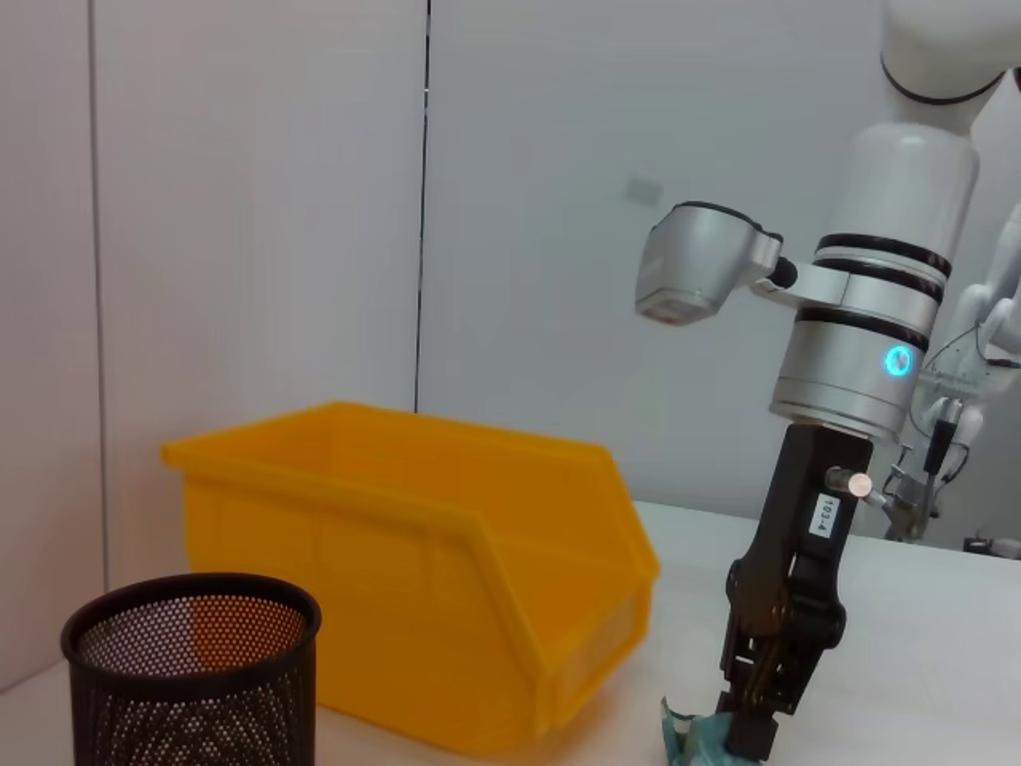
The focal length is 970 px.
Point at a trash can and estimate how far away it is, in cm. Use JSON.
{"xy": [195, 702], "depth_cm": 29.2}
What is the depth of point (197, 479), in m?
0.473
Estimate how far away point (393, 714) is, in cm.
44.8
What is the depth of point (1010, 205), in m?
2.035
